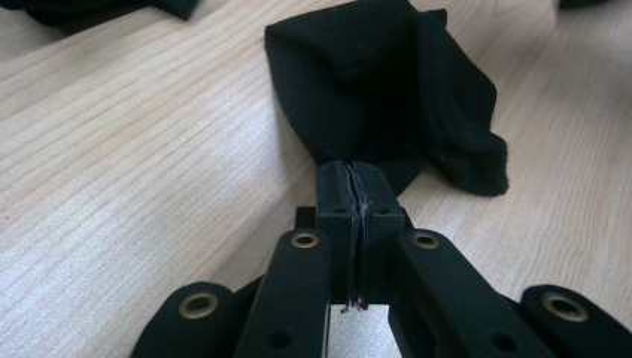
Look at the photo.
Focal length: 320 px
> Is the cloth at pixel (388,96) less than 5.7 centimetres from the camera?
No.
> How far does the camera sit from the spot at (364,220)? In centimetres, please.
Around 7.7 centimetres.
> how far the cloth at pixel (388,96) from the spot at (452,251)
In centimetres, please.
Straight line: 9.0 centimetres.
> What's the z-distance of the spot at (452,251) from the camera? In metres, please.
The camera is 0.067 metres from the spot at (452,251).
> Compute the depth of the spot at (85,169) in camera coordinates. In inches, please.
Estimated at 4.5 inches.
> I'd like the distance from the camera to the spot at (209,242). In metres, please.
0.110 metres from the camera.
